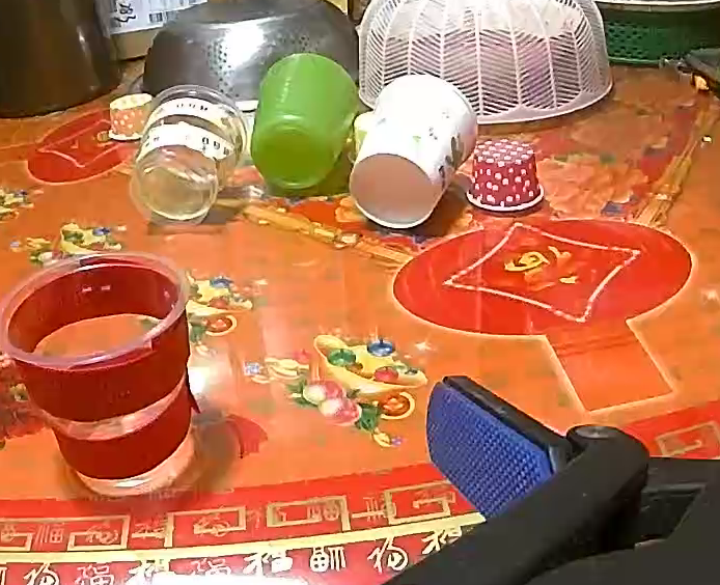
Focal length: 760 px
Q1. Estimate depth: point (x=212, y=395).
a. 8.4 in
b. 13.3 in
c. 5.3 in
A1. b

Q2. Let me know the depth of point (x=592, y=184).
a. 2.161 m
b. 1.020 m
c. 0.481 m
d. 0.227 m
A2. c

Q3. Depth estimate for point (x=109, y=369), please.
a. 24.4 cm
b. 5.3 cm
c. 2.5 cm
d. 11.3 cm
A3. a

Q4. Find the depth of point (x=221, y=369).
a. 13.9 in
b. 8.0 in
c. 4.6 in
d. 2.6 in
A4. a

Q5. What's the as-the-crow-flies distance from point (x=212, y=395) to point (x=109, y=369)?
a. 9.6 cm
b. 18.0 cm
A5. a

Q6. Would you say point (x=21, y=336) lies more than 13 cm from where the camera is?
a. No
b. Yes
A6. b

